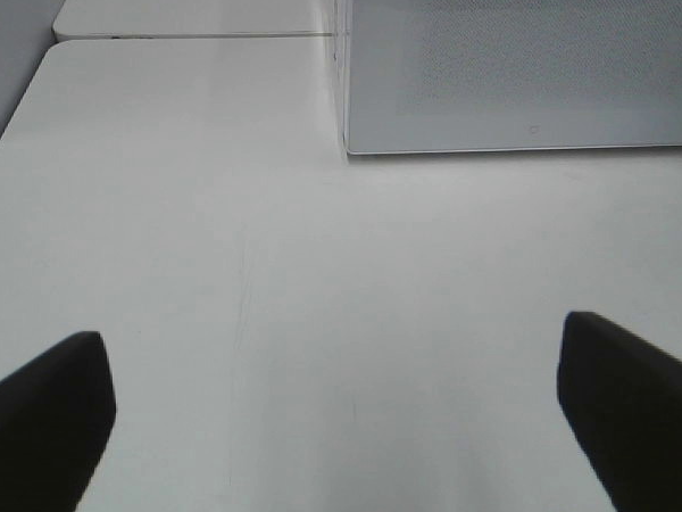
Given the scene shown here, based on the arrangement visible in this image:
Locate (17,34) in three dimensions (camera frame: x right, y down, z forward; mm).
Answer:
(-352, -241, 603)

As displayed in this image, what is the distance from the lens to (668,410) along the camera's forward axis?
8.8 cm

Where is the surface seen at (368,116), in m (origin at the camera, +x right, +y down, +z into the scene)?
(0.025, -0.125, 0.497)

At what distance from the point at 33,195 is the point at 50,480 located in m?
0.482

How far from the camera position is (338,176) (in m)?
0.532

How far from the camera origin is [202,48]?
0.666m

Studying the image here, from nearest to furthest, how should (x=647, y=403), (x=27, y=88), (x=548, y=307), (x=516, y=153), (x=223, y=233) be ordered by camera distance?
(x=647, y=403)
(x=548, y=307)
(x=223, y=233)
(x=516, y=153)
(x=27, y=88)

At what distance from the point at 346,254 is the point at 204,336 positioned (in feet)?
0.436

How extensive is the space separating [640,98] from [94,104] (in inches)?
21.37

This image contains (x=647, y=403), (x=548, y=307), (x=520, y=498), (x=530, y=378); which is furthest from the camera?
(x=548, y=307)

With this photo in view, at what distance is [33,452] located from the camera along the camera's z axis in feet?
0.309

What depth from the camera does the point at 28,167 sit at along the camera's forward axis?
0.535 metres

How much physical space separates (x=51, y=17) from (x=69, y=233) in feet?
1.185

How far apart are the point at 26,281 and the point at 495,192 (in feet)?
1.340

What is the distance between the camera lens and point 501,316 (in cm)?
43.9

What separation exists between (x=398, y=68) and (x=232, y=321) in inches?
9.72

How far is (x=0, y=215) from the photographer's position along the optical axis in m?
0.496

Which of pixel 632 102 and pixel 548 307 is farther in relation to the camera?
pixel 632 102

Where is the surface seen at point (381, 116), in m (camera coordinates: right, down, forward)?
(0.036, -0.126, 0.500)

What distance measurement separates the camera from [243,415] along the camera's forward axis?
1.274 feet

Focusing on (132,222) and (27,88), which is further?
(27,88)

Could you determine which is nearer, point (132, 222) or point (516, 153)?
point (132, 222)

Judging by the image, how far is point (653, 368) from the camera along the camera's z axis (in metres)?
0.094
